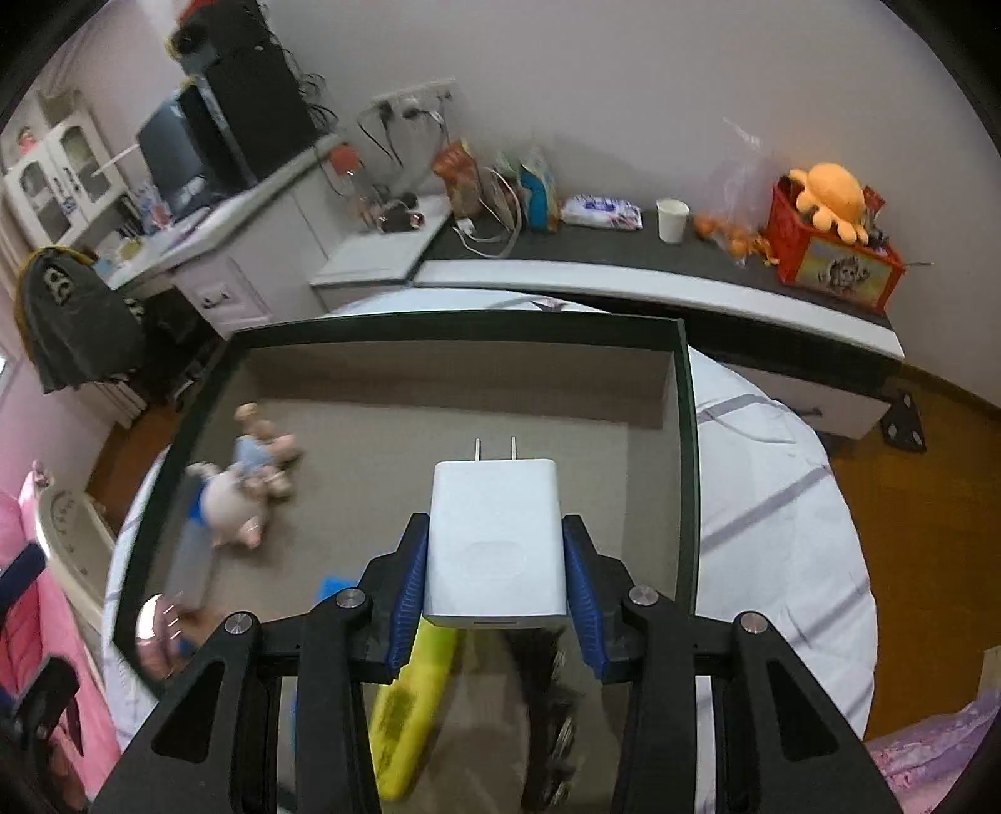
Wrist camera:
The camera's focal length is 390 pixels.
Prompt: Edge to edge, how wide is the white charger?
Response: 38 millimeters.

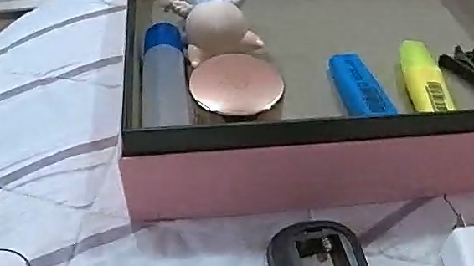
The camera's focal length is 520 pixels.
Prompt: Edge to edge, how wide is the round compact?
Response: 45 millimeters.

